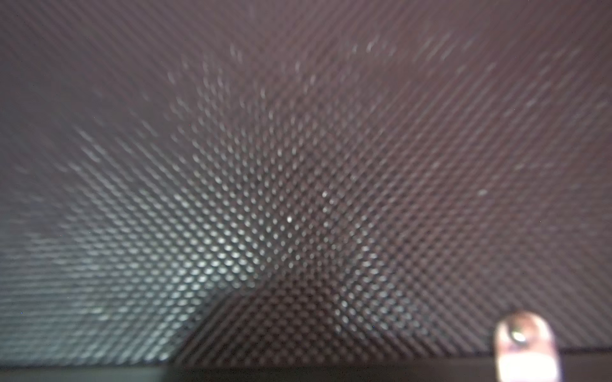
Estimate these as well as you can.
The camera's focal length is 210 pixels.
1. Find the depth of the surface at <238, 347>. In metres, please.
about 0.073 m
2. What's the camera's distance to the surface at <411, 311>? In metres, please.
about 0.096 m
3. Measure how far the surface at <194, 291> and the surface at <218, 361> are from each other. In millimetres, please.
about 49 mm
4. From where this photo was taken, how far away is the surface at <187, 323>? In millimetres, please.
about 102 mm
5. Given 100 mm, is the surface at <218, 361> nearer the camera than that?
yes
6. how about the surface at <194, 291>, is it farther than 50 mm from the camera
yes
